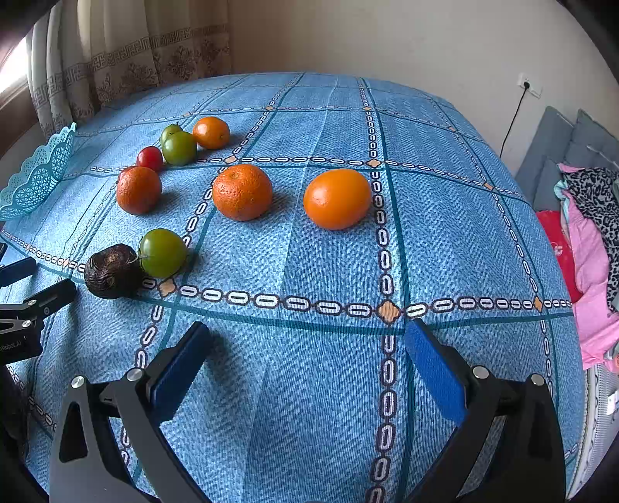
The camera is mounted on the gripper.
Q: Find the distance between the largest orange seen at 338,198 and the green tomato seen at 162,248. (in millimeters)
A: 101
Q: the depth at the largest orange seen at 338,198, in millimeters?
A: 127
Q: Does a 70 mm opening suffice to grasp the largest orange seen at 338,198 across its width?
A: Yes
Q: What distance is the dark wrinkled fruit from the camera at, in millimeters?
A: 102
